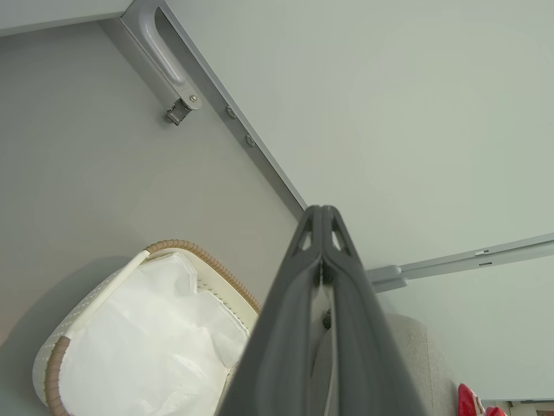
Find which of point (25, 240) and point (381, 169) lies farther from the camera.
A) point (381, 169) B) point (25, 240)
A
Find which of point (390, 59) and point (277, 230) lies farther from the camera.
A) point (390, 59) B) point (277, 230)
B
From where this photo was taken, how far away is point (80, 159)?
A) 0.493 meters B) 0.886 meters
A
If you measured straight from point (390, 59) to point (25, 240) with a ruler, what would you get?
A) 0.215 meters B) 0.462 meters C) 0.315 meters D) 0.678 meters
D
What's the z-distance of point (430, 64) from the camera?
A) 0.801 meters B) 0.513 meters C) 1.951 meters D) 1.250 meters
B
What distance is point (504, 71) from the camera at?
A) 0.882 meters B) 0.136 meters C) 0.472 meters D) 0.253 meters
C
